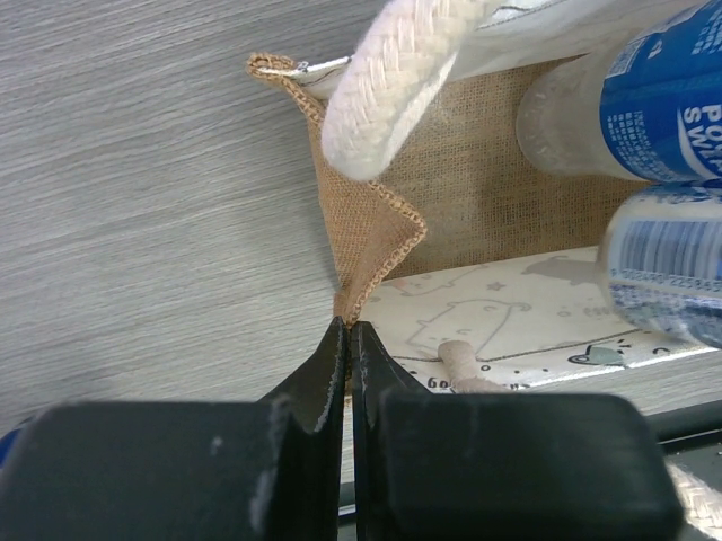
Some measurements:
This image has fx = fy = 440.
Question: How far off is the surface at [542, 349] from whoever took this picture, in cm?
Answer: Estimated at 16.6 centimeters.

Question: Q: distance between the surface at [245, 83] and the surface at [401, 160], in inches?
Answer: roughly 4.0 inches

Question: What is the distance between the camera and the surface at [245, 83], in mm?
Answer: I'd estimate 259 millimeters.

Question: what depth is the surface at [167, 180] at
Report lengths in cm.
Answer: I'd say 27.4 centimeters.

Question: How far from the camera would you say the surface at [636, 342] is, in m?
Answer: Estimated at 0.163 meters.

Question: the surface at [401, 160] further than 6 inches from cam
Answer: Yes

